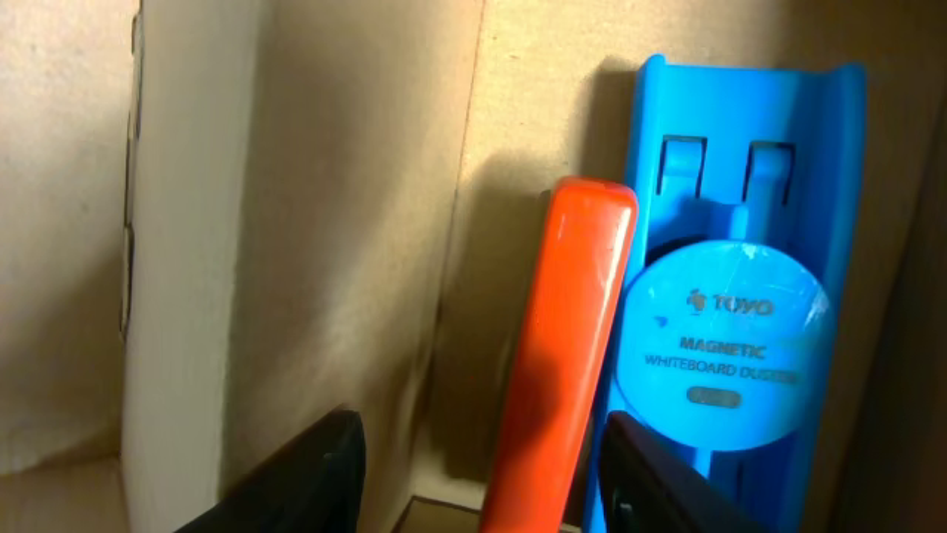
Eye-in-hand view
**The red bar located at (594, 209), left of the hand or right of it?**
right

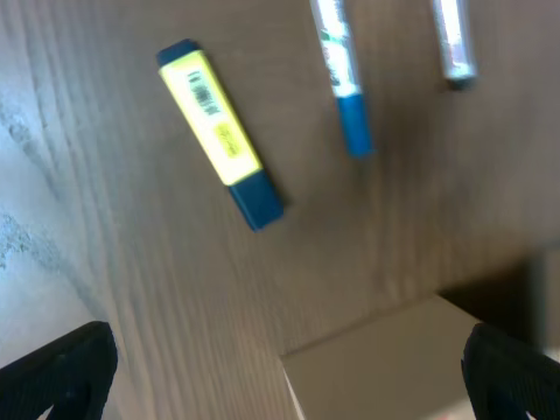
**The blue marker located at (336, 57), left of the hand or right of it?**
right

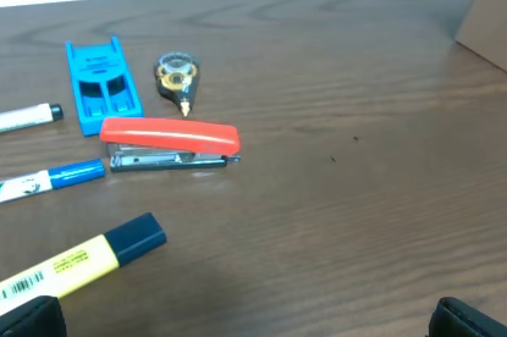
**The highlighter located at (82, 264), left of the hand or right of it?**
left

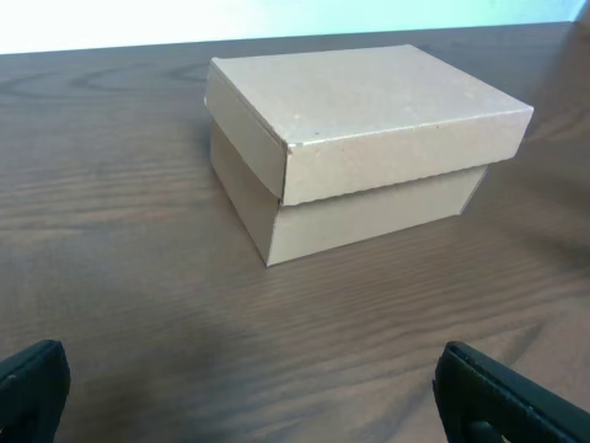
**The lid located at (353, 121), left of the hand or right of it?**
right

